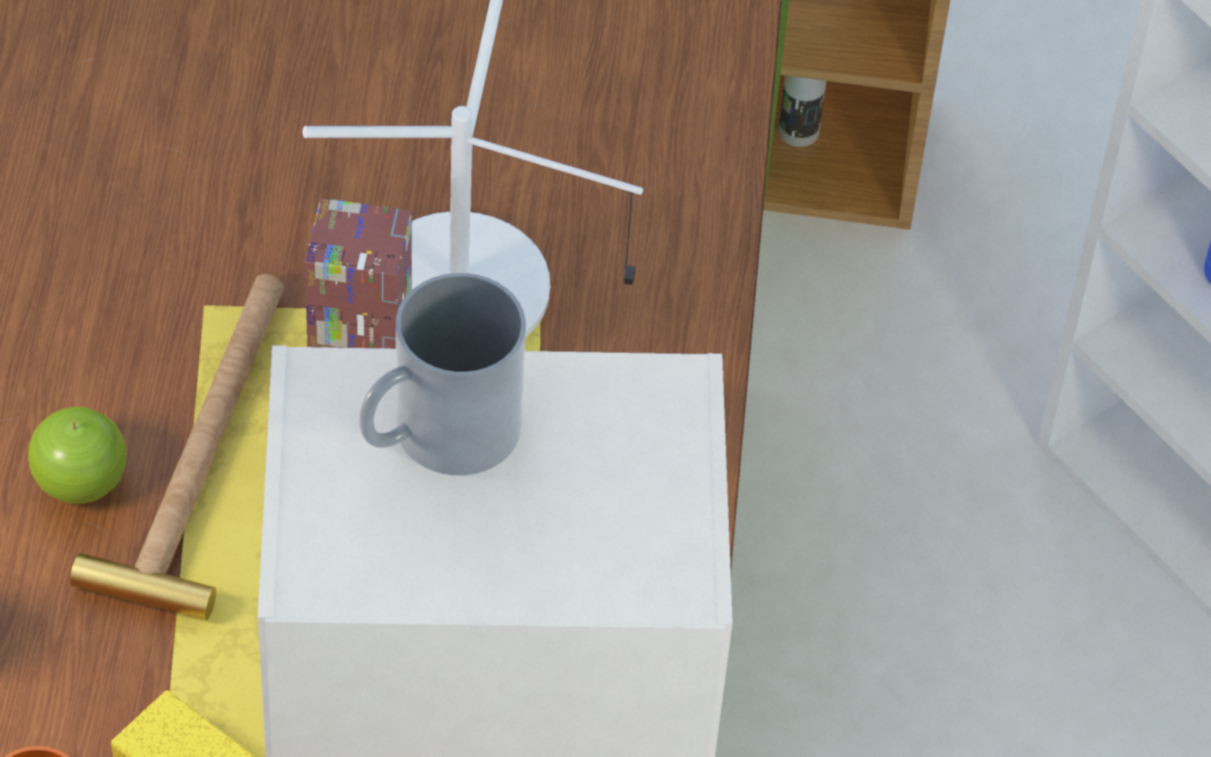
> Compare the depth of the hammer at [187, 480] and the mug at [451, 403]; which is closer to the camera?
The mug.
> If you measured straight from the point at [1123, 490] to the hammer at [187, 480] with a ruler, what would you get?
About 1.33 meters.
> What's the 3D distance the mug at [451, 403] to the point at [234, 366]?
About 0.62 meters.
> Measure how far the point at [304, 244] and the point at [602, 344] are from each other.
About 0.27 meters.
